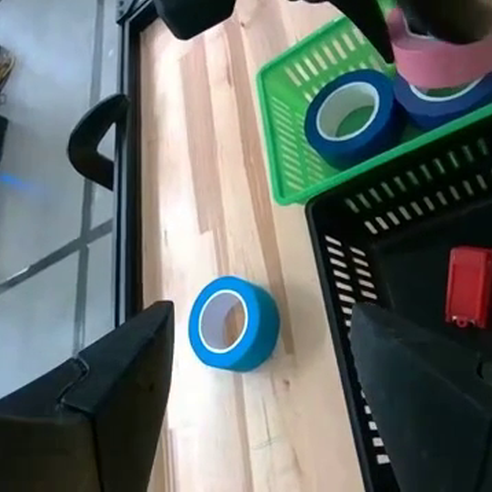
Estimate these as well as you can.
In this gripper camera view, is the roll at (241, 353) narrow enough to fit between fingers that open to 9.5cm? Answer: yes
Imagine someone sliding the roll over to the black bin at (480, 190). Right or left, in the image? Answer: right
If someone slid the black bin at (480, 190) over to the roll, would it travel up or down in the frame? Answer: down
